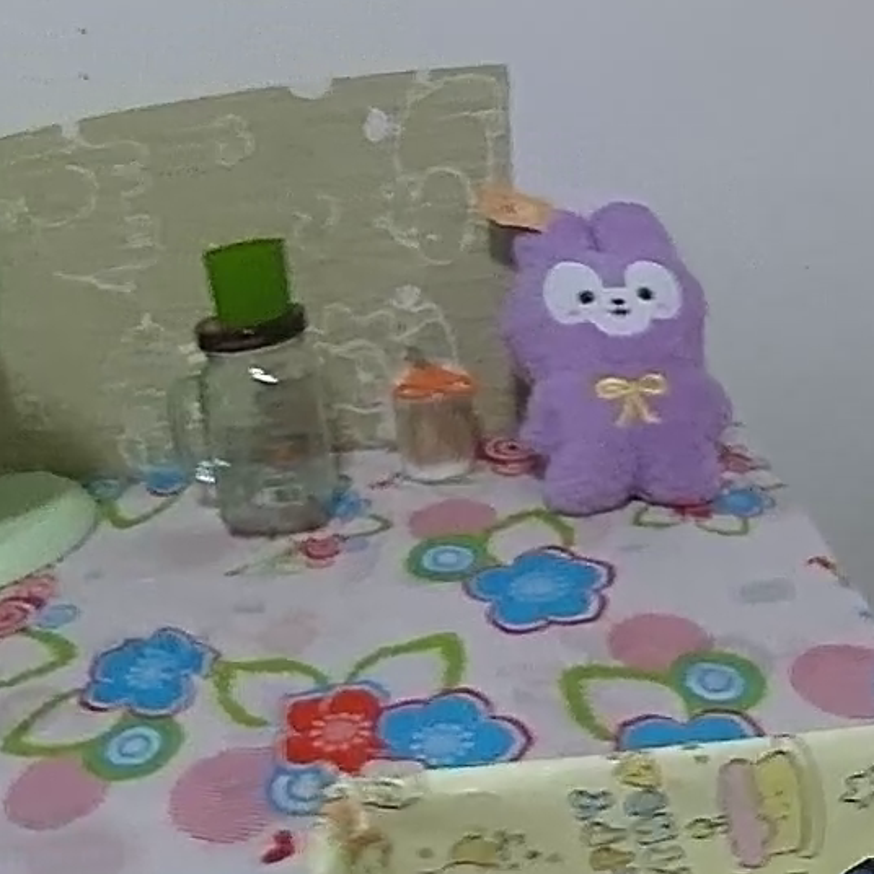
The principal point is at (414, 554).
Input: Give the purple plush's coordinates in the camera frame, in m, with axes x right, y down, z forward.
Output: (0.123, -0.161, 0.619)
